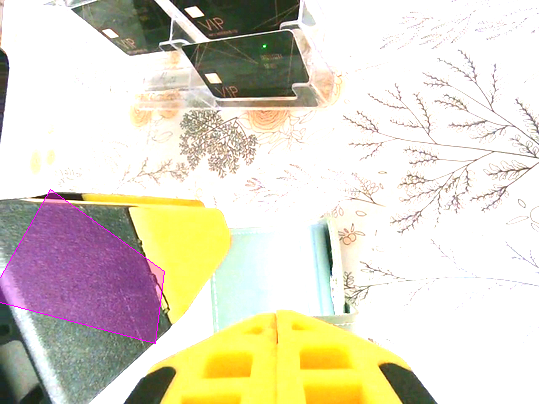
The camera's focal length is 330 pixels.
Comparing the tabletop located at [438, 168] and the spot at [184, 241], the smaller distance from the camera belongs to the spot at [184, 241].
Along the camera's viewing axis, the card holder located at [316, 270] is 7.9 inches out.
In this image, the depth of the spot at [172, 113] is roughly 11.4 inches.
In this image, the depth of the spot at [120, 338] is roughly 3.5 inches.
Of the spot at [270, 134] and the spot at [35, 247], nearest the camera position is the spot at [35, 247].
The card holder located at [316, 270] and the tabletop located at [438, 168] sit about 3.6 inches from each other.
